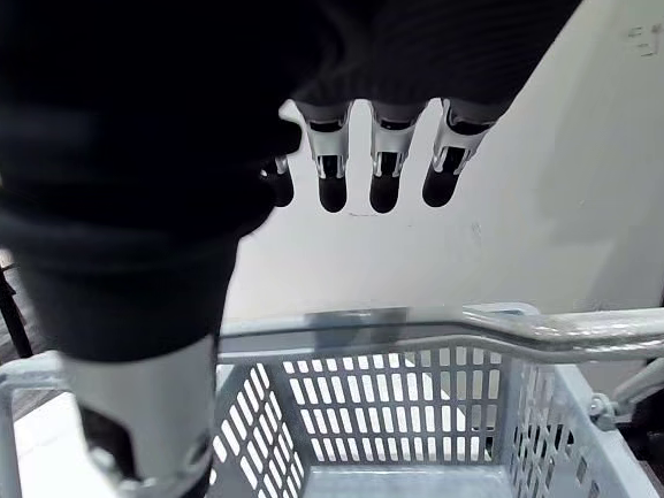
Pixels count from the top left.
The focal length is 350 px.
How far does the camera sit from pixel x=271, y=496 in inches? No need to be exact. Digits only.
13
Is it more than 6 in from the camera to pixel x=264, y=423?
yes
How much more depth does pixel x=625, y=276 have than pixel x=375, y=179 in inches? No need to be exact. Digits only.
15
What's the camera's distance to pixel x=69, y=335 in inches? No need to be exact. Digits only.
2
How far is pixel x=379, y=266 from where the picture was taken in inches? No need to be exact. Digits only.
24
